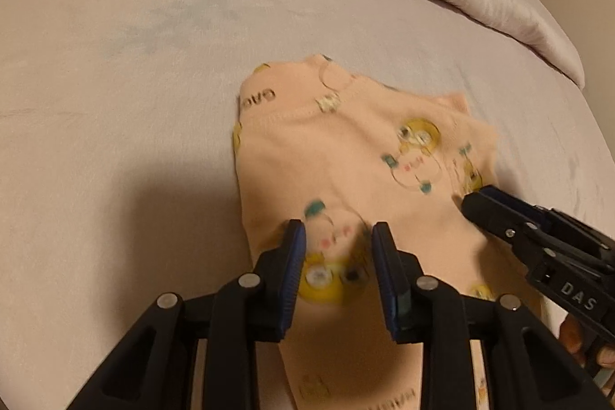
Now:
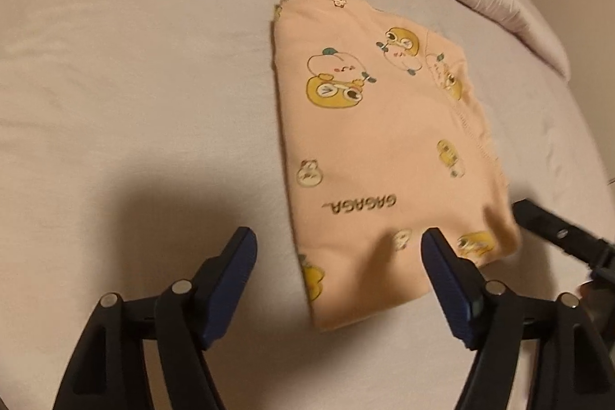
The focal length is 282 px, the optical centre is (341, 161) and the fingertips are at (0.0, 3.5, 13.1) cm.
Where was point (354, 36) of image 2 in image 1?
[351, 161]
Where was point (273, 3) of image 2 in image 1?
[234, 94]
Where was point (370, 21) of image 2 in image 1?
[373, 118]
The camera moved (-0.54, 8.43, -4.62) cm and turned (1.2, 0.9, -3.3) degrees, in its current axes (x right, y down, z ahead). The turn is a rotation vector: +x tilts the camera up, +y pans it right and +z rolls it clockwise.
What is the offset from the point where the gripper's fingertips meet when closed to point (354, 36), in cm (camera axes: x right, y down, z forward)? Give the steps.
Match in image 1: (351, 161)
Lens distortion: small
With the camera's turn undone = (351, 161) rotated by (-1.2, -0.9, 3.3) degrees = (346, 167)
Shift in y = 167 - 36 = 131 px
Pixels from centre = 167 - 161 = 6 px
Depth = (focal length * move down - pixels from centre * move ahead) / shift = (282 * 8.43 - 6 * (-4.62)) / 131 = (2377.26 - (-27.72)) / 131 = 2404.98 / 131 = 18.4 cm
Right of the camera ≈ 0.9 cm
Down from the camera ≈ -8.8 cm
From the fingertips = (right, down, depth) - fingertips = (0.9, -8.8, 18.4) - (0.0, 3.5, 13.1) = (0.9, -12.3, 5.3) cm
Between the fingers? no
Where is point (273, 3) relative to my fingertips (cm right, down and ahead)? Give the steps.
Match in image 1: (234, 94)
Lens distortion: too large to triangulate
Estimated depth ≈ 18.1 cm
Right of the camera ≈ -5.1 cm
Down from the camera ≈ -11.8 cm
From the fingertips = (right, down, depth) - fingertips = (-5.1, -11.8, 18.1) - (0.0, 3.5, 13.1) = (-5.1, -15.3, 5.0) cm
Between the fingers? no
